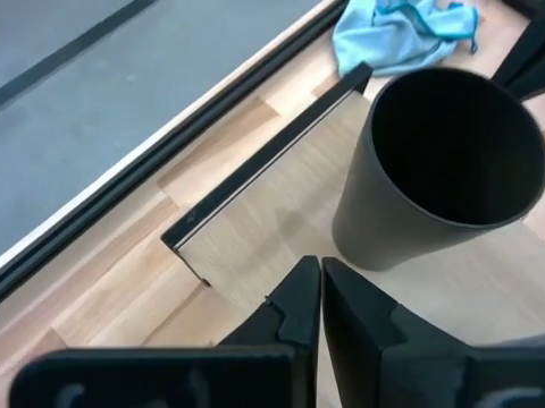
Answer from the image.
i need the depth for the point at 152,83 The depth is 1449 millimetres.
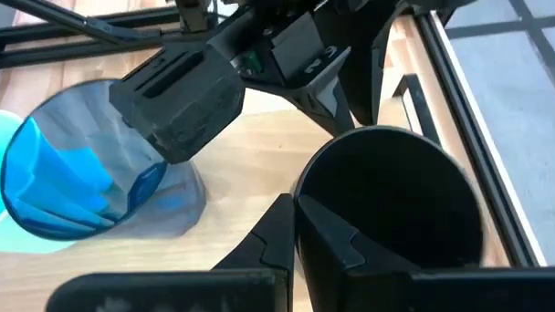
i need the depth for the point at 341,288 The depth is 64 millimetres.
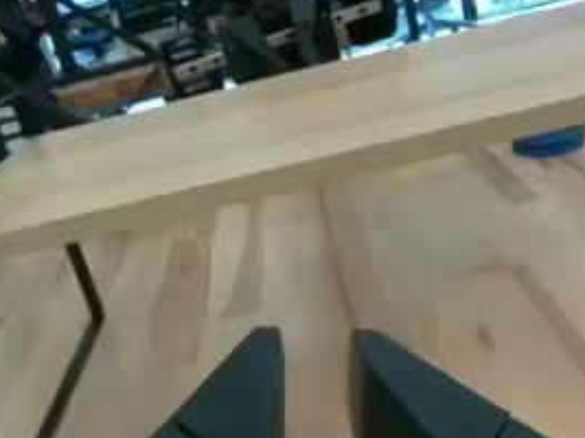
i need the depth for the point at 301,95 The depth is 405 millimetres.
